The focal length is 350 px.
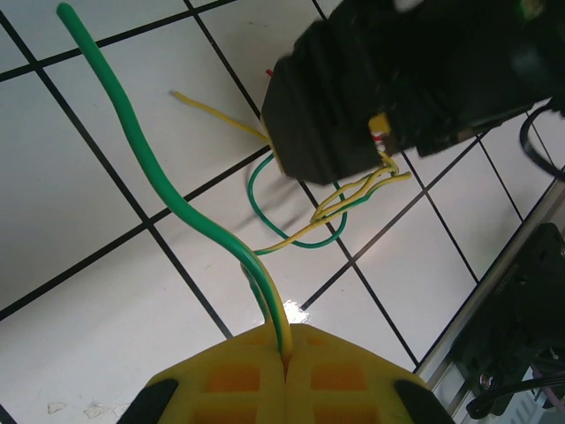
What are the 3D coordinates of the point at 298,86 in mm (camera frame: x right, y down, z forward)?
(8, -54, 148)

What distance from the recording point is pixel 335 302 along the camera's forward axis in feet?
0.791

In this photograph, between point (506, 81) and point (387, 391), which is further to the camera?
point (506, 81)

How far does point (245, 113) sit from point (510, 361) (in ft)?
0.984

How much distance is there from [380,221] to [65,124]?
0.711ft

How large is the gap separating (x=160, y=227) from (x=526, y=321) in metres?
0.310

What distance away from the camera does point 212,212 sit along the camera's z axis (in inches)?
8.35

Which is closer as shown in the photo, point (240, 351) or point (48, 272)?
point (240, 351)

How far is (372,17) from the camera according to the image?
0.411 ft

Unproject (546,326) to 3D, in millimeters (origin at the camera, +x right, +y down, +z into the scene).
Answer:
(219, 92, 284)

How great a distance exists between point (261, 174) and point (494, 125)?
0.439ft

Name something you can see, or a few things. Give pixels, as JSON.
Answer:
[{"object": "green-and-yellow cable", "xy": [268, 296]}]

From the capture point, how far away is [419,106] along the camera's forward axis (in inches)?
5.28

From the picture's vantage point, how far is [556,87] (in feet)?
0.354

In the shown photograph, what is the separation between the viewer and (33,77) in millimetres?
180

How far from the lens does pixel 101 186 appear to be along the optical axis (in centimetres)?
18.7

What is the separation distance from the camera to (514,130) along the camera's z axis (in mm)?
372

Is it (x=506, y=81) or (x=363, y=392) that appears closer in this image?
(x=363, y=392)
